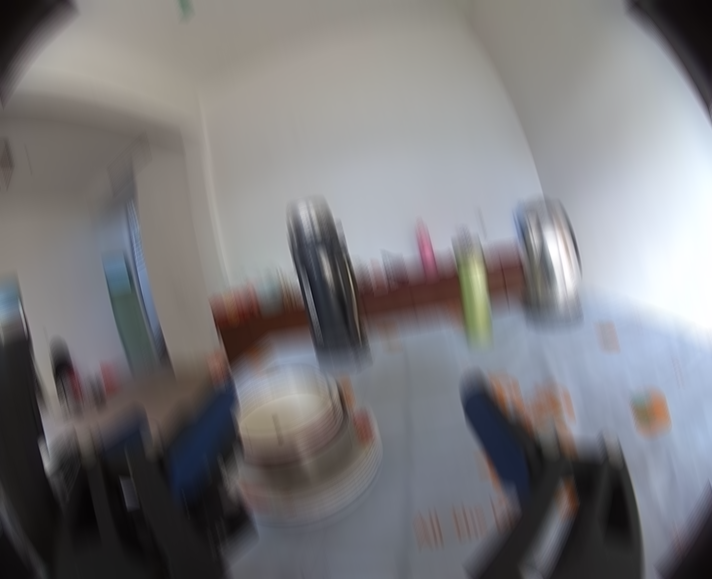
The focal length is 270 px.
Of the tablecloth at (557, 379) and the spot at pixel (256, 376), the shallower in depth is the tablecloth at (557, 379).
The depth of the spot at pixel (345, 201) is 2.56 meters.
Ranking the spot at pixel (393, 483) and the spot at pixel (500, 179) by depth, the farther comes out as the spot at pixel (500, 179).
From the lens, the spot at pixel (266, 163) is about 2.64 meters away.
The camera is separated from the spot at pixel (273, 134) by 2.55 meters.
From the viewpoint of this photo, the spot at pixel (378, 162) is 2.41 meters away.
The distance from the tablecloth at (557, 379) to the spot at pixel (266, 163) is 3.12 meters.
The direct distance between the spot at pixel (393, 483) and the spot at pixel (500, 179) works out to 2.83 meters.
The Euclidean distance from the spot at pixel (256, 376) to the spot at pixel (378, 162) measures 2.45 meters.
